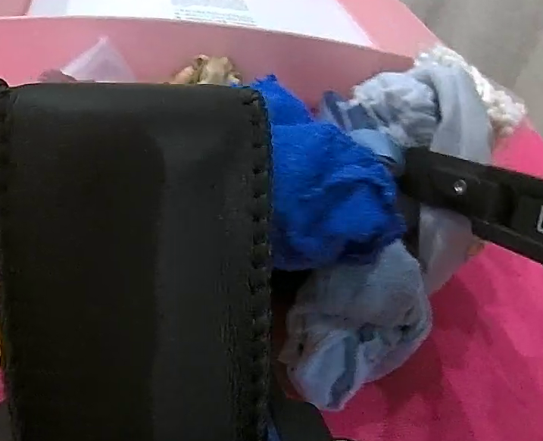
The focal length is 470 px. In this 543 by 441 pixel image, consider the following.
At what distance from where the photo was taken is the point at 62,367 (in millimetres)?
63

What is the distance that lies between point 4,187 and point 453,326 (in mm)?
200

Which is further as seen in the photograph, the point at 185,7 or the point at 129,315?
the point at 185,7

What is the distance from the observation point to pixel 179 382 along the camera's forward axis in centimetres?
6.9

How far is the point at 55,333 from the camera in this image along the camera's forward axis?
0.208 feet

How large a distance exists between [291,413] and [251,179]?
49 mm

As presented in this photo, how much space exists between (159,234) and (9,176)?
0.02 metres

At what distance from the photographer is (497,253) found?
0.831 ft

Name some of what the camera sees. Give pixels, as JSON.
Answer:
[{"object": "wide black padded band", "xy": [131, 318]}]

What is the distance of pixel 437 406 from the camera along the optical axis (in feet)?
0.59

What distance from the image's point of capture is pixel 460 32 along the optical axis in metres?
1.09

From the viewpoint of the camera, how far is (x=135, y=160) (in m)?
0.07

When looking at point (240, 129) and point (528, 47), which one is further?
point (528, 47)

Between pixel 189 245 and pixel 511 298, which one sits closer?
pixel 189 245

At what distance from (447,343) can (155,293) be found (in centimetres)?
17.1

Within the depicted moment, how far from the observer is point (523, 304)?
9.22 inches

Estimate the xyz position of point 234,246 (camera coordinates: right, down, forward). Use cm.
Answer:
(-0.6, 0.4, 7.3)

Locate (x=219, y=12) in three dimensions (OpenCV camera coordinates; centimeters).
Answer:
(-3.4, -16.1, 34.9)
